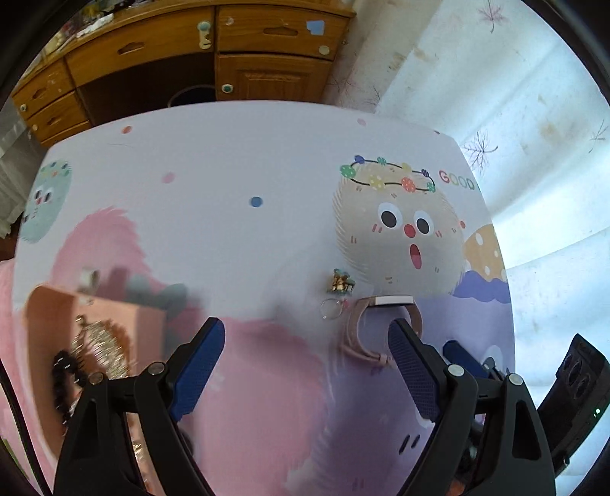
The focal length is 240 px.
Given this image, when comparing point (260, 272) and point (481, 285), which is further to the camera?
point (481, 285)

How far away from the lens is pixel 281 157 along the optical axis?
0.707ft

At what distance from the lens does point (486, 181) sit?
10.61 inches

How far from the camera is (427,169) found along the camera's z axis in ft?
0.86

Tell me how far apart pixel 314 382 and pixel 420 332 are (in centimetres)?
9.9

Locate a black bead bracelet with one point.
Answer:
(63, 377)

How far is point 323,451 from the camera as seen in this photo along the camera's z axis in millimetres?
148

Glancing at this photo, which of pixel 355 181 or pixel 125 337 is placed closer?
pixel 125 337

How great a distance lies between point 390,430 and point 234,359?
0.16 meters

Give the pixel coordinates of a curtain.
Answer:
[534, 152]

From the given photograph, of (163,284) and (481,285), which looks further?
(481,285)

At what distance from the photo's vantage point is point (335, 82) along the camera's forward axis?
569 mm

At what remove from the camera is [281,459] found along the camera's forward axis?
0.14 metres

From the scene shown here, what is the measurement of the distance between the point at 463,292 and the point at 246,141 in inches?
11.30

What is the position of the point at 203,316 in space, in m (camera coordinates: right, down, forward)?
(-0.076, 0.044, 0.162)

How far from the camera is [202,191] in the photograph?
189 mm

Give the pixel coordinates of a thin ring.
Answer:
[330, 308]

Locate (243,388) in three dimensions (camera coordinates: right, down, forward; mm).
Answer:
(-45, 97, 154)

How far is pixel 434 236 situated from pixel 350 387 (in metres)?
0.18

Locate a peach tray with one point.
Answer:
[41, 316]

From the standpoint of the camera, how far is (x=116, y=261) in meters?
0.15

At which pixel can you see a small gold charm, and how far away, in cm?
[342, 283], 17.8 cm
